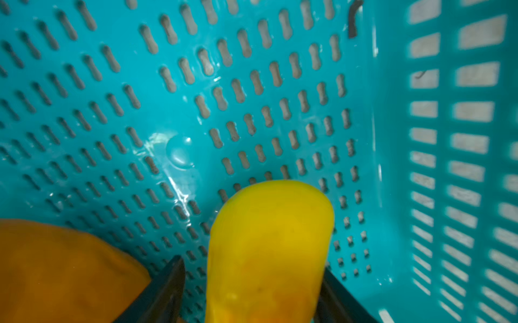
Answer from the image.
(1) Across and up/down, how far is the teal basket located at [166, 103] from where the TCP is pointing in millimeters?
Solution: left by 39, up by 73
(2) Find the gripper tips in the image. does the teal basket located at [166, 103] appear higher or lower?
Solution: higher
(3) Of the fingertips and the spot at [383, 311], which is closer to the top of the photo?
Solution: the fingertips
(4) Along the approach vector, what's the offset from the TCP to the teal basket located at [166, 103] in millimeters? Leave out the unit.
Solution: 24
